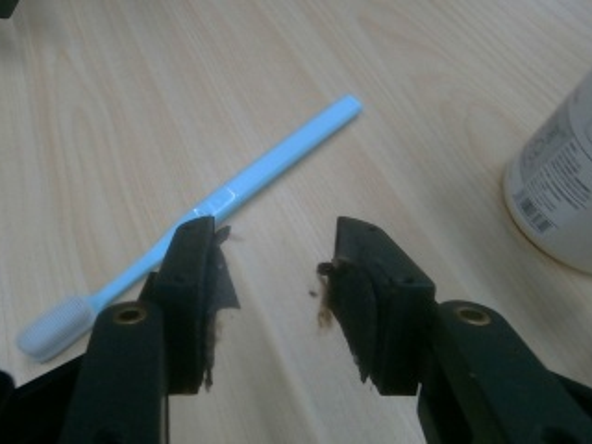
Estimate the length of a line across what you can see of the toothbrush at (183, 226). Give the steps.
Physical size ~ 18.2 cm
Opposite edges: (26, 353), (347, 97)
Apparent size = sqrt((347 - 26)**2 + (353 - 97)**2) = 411 px
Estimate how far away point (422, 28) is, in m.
0.237
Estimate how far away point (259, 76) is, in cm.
21.7
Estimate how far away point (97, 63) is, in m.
0.221
